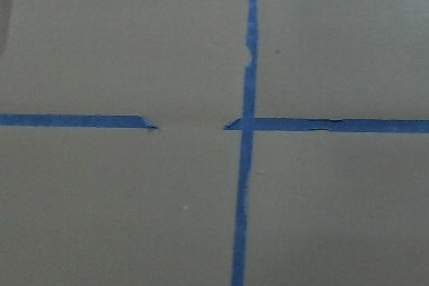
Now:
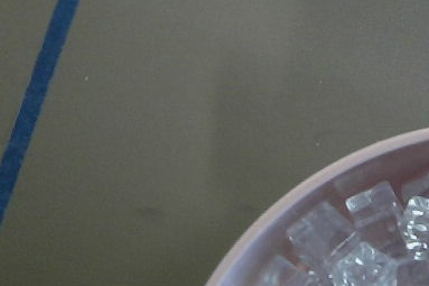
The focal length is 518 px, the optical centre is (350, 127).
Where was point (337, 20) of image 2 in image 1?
[408, 200]
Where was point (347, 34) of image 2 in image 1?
[417, 206]
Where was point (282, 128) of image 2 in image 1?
[395, 281]
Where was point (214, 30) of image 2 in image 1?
[333, 231]
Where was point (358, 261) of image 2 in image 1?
out of view
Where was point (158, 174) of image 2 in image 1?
out of view
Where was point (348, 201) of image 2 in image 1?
out of view
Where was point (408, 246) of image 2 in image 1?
out of view
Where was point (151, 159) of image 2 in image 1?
out of view
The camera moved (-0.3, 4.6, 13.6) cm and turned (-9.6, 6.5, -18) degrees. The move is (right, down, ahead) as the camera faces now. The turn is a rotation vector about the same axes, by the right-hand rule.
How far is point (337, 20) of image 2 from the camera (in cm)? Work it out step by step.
Match in image 1: (408, 200)
Lens distortion: small
Without the rotation = (408, 200) rotated by (9.6, -6.5, 18) degrees = (338, 119)
Parallax in y = 119 − 20 = 99 px
Pixels from centre = 119 − 127 = -8 px
Depth = (focal length × move down − pixels from centre × move ahead) ÷ parallax = (518 × 4.6 − (-8) × 13.6) ÷ 99 = (2382.8 − (-108.8)) ÷ 99 = 2491.6 ÷ 99 = 25.2 cm
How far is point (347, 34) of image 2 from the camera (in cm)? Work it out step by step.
Match in image 1: (417, 206)
Lens distortion: small
Without the rotation = (417, 206) rotated by (9.6, -6.5, 18) degrees = (344, 127)
Parallax in y = 127 − 34 = 93 px
Pixels from centre = 127 − 127 = 0 px
Depth = (focal length × move down − pixels from centre × move ahead) ÷ parallax = (518 × 4.6 − 0 × 13.6) ÷ 93 = (2382.8 − 0) ÷ 93 = 2382.8 ÷ 93 = 25.6 cm
